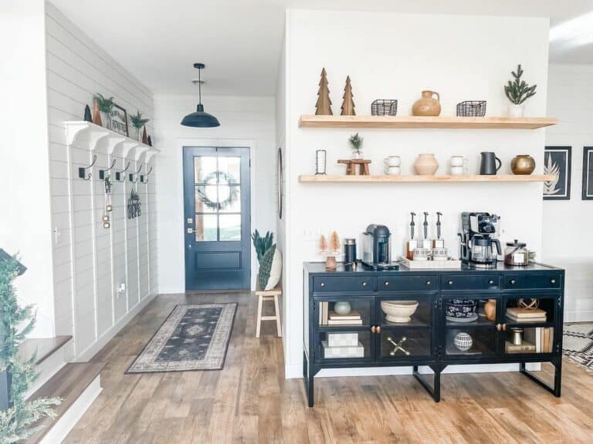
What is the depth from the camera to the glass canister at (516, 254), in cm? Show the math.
Edge pixels: (516, 239), (516, 266)
Actual size across the view ≈ 19.4 cm
Size in the image = 266 − 239 = 27 px
Focal length ≈ 410 px
Distance from the camera = focal length × actual size ÷ size in the image = 410 × 19.4 ÷ 27 = 294.6 cm
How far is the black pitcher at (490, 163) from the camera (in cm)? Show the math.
Edge pixels: (490, 151), (490, 175)
Actual size across the view ≈ 17.9 cm
Size in the image = 175 − 151 = 24 px
Distance from the camera = focal length × actual size ÷ size in the image = 410 × 17.9 ÷ 24 = 305.8 cm
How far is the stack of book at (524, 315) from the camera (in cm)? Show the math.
Edge pixels: (506, 314), (546, 314)
Actual size across the view ≈ 28.2 cm
Size in the image = 546 − 506 = 40 px
Distance from the camera = focal length × actual size ÷ size in the image = 410 × 28.2 ÷ 40 = 289.1 cm
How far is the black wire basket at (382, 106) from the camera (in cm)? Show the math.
Edge pixels: (370, 107), (397, 107)
Actual size across the view ≈ 19.5 cm
Size in the image = 397 − 370 = 27 px
Distance from the camera = focal length × actual size ÷ size in the image = 410 × 19.5 ÷ 27 = 296.1 cm
